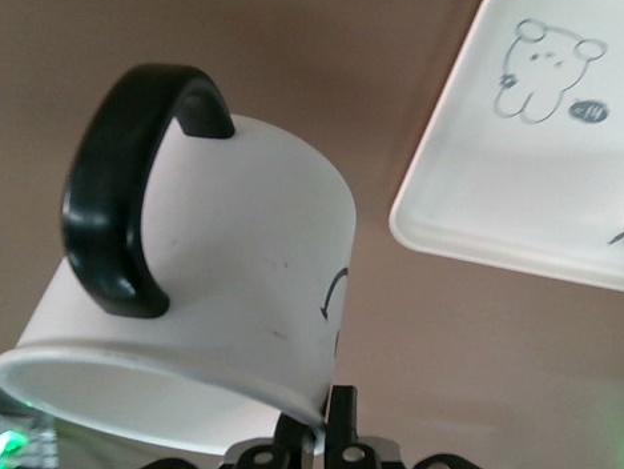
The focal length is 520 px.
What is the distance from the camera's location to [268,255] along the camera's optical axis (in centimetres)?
13.8

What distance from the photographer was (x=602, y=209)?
376 mm

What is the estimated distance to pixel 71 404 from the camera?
16.7cm

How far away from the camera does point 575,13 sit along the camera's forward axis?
0.913 feet

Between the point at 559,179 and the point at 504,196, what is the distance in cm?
4.0

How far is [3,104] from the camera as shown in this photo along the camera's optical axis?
1.100ft

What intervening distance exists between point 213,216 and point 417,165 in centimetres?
24.0

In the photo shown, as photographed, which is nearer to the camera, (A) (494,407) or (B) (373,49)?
(B) (373,49)

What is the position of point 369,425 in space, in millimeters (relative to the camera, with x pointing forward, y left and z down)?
(613, -69, 226)

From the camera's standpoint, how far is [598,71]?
302 millimetres

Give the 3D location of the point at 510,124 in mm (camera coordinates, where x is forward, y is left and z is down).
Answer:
(330, -132, -73)

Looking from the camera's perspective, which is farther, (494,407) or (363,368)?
(494,407)

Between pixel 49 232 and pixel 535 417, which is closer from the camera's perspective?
pixel 49 232

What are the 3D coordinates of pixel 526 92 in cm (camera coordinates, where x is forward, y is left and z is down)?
(31.4, -13.6, -9.0)

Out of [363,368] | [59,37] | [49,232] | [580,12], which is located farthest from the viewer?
[363,368]

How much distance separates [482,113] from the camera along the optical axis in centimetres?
32.5

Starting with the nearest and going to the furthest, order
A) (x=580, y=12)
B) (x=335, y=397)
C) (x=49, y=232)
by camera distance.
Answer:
(x=335, y=397) → (x=580, y=12) → (x=49, y=232)

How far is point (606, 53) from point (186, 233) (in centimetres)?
28.5

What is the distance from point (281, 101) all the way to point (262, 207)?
0.650 ft

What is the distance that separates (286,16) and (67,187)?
22.5cm

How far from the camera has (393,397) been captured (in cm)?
56.6

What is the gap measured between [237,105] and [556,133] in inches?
8.38

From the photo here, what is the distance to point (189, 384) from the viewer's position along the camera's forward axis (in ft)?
0.628
